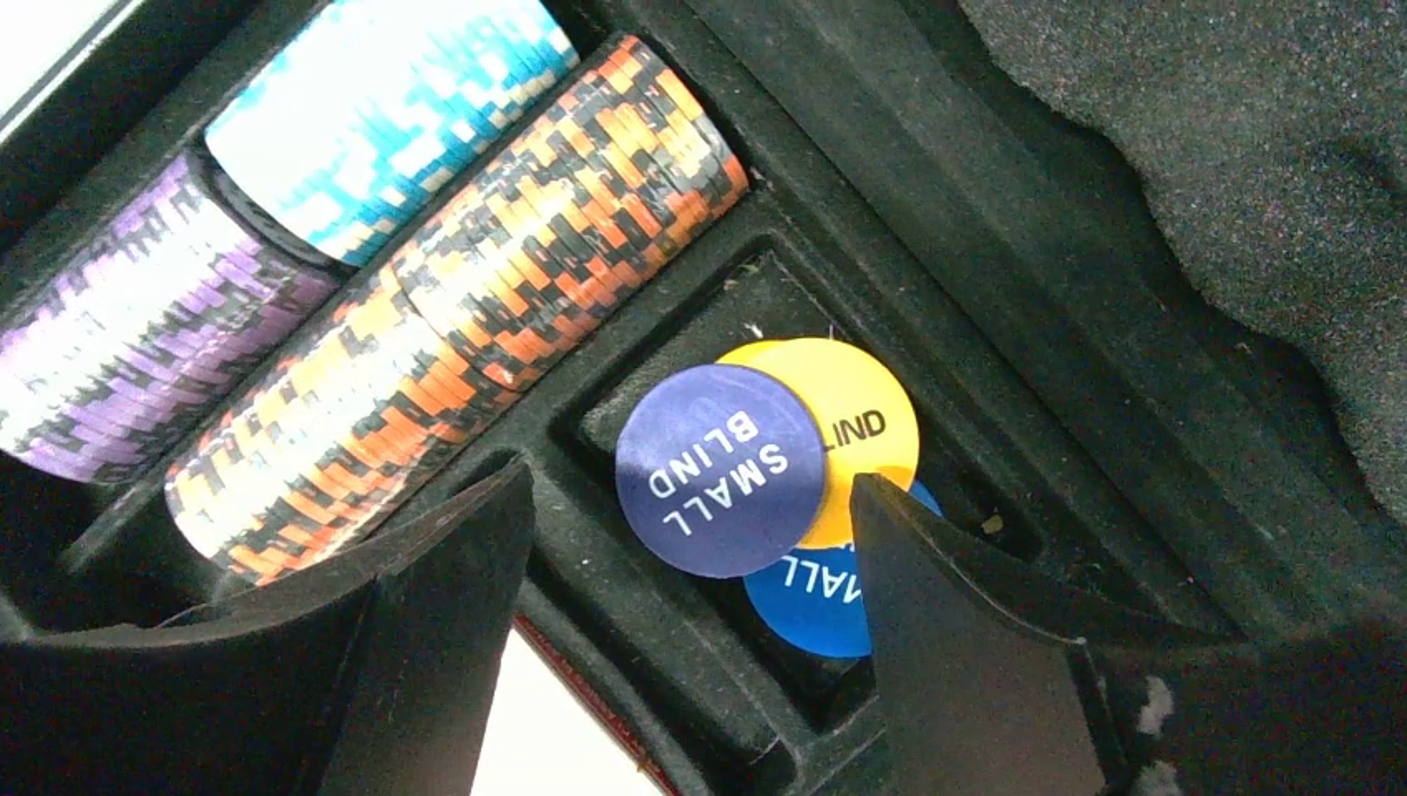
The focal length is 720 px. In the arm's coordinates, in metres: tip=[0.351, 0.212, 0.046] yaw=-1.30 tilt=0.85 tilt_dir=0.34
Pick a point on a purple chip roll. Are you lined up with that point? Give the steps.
Purple chip roll: at (178, 297)
Spot straight below the gripper: (696, 476)
Gap right in the picture ≈ -0.100 m
Gap up in the picture ≈ 0.038 m
Picture right, in the arm's axes = (cos(yaw), sin(yaw)) = (cos(-1.30), sin(-1.30)) = (0.267, -0.964)
Picture up, in the arm's axes = (-sin(yaw), cos(yaw)) = (0.964, 0.267)
Move = gap right * picture right + gap up * picture up = -0.100 * (0.267, -0.964) + 0.038 * (0.964, 0.267) = (0.010, 0.107) m
Target = tip + move = (0.351, 0.212) + (0.010, 0.107) = (0.361, 0.319) m
Distance to move = sqrt(0.010^2 + 0.107^2) = 0.107 m
Lined up (within 0.02 m)? 0.107 >= 0.02, so no
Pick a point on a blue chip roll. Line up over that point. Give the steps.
Blue chip roll: at (402, 82)
Spot straight below the gripper: (696, 476)
Gap right in the picture ≈ -0.054 m
Gap up in the picture ≈ 0.079 m
Picture right, in the arm's axes = (cos(yaw), sin(yaw)) = (cos(-1.30), sin(-1.30)) = (0.267, -0.964)
Picture up, in the arm's axes = (-sin(yaw), cos(yaw)) = (0.964, 0.267)
Move = gap right * picture right + gap up * picture up = -0.054 * (0.267, -0.964) + 0.079 * (0.964, 0.267) = (0.062, 0.073) m
Target = tip + move = (0.351, 0.212) + (0.062, 0.073) = (0.413, 0.285) m
Distance to move = sqrt(0.062^2 + 0.073^2) = 0.096 m
Lined up before moving (within 0.02 m)? 0.096 >= 0.02, so no
